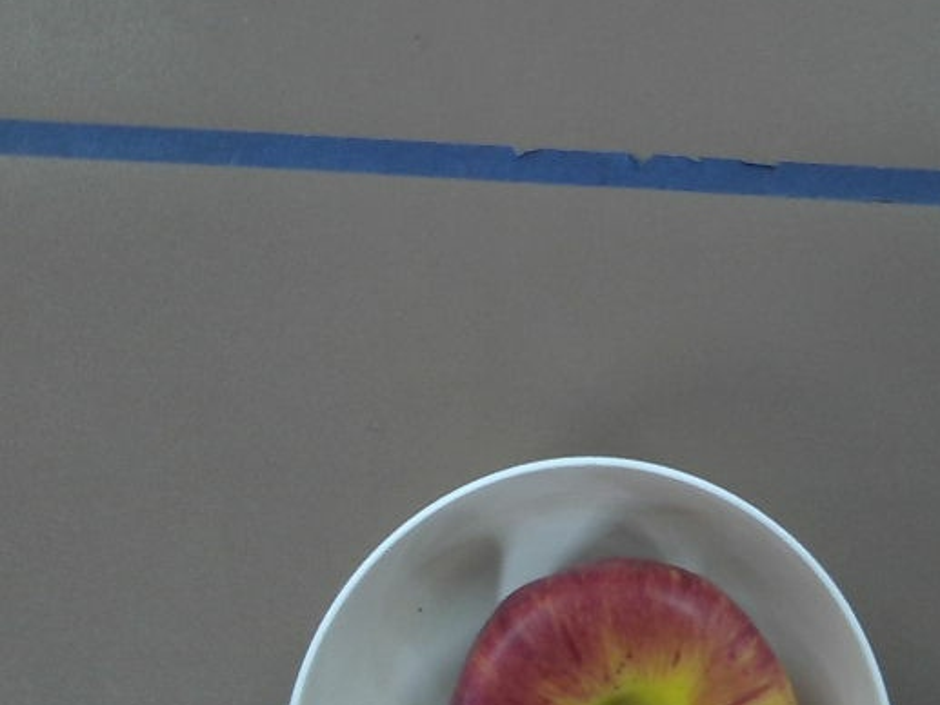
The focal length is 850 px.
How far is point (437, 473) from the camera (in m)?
0.212
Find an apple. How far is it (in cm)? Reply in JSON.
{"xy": [615, 680], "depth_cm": 17.1}
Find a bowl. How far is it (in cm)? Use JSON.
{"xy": [393, 638], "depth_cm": 19.0}
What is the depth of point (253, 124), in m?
0.222
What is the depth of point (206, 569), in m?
0.209
